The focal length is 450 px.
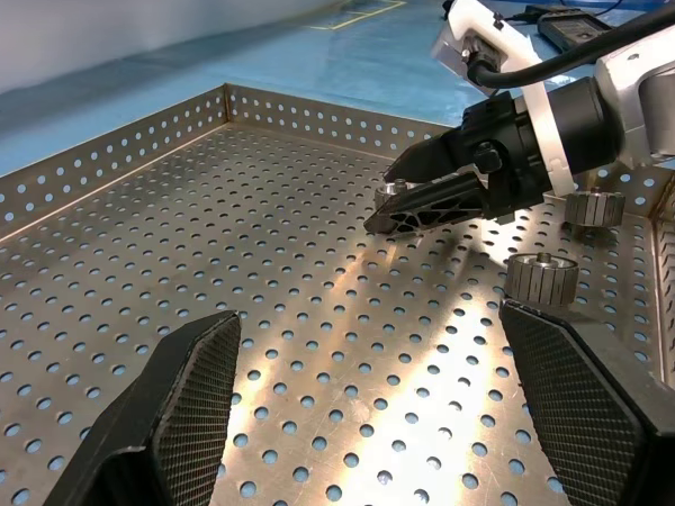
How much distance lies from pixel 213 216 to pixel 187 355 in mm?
238

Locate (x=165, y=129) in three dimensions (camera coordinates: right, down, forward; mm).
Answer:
(-150, -108, 383)

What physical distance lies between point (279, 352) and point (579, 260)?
200 mm

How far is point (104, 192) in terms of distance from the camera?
32.7 cm

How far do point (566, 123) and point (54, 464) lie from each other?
28.3 centimetres

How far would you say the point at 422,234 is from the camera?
30.0cm

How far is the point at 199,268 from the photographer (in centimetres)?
26.1

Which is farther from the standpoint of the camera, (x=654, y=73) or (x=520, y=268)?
(x=520, y=268)

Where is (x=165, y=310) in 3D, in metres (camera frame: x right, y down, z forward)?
(-0.092, 0.031, 0.233)

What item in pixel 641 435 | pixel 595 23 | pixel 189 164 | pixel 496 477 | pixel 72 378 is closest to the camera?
pixel 641 435

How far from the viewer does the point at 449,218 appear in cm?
27.8

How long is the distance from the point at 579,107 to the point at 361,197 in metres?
0.16

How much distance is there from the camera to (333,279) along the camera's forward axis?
258 millimetres

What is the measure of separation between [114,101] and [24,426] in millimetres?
424

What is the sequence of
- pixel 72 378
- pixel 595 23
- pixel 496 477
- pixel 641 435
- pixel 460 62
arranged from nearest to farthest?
pixel 641 435
pixel 496 477
pixel 72 378
pixel 460 62
pixel 595 23

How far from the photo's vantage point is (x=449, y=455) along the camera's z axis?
0.582ft

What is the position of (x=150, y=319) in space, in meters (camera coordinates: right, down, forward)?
(-0.098, 0.035, 0.228)

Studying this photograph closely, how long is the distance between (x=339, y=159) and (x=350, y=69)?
0.29m

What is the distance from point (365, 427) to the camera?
0.614ft

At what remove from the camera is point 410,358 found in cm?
21.7

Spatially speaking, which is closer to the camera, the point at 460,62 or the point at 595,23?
the point at 460,62

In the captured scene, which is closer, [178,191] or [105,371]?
[105,371]

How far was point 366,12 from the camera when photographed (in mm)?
966
